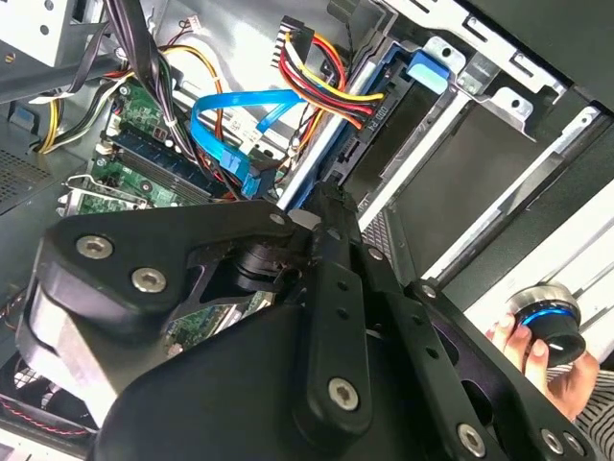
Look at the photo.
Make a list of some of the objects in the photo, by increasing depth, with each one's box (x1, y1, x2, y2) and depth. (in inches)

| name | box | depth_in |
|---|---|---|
| black cable bundle | [105, 0, 242, 200] | 7.0 |
| black cable bundle | [64, 23, 108, 94] | 8.9 |
| green motherboard | [113, 82, 168, 142] | 12.3 |
| black cable bundle | [55, 82, 115, 145] | 12.5 |
| green motherboard | [78, 156, 197, 214] | 13.4 |

